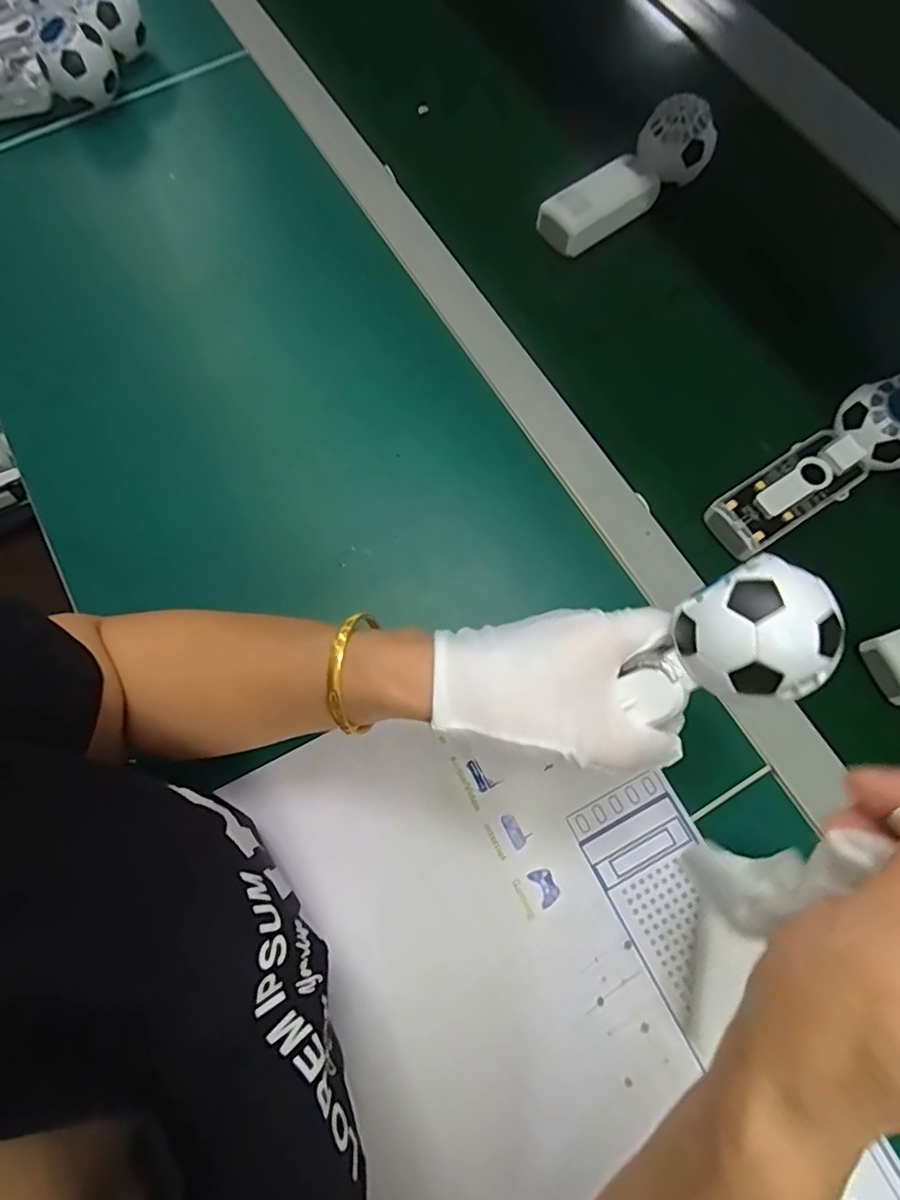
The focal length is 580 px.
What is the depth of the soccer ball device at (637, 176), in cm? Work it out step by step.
Endpoints: (552, 248), (712, 111)
True size ≈ 17.4 cm
Apparent size = √((712 − 552)² + (248 − 111)²) = 211 px
Depth = focal length × true size ÷ apparent size = 580 × 17.4 ÷ 211 = 47.8 cm
